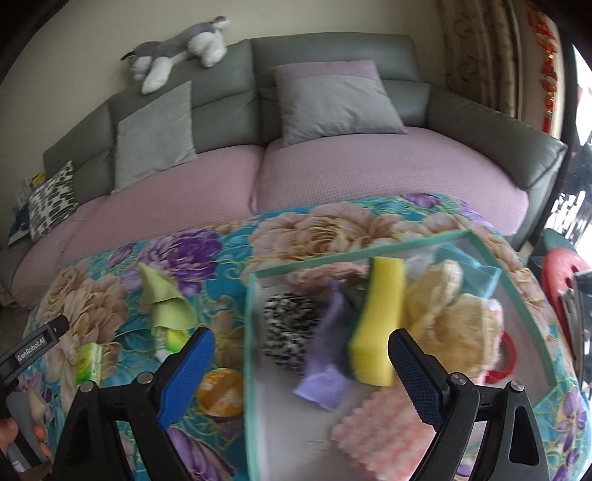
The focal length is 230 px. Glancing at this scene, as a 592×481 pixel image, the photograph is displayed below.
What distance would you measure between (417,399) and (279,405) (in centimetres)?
14.9

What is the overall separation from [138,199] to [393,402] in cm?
75.7

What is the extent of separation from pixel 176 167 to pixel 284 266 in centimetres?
67.0

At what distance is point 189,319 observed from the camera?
0.682 feet

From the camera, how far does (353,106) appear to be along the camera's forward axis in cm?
65.3

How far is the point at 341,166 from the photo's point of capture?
0.51m

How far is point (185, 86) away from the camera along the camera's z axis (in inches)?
29.53

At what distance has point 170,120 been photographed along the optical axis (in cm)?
72.1

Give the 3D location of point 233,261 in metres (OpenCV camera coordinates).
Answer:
(-0.089, 0.029, 0.325)

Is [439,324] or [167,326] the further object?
[167,326]

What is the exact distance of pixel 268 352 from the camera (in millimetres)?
184

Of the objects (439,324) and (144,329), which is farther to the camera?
(144,329)

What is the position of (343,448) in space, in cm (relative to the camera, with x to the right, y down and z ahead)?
(3.8, 16.6, 12.9)

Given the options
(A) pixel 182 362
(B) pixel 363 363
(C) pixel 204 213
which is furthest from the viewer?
(C) pixel 204 213

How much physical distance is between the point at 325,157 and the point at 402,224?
314 millimetres

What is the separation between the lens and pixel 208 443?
0.14 meters

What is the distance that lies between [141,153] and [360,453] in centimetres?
100.5

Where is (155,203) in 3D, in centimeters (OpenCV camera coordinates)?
(-37.1, -10.7, 53.6)

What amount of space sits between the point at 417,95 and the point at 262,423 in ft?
3.88

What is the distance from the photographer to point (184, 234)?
405 millimetres

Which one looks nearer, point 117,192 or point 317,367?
point 317,367

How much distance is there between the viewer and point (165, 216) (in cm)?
48.2

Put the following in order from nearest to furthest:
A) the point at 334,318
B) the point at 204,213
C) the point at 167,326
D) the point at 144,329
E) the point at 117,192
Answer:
the point at 334,318 < the point at 167,326 < the point at 144,329 < the point at 204,213 < the point at 117,192
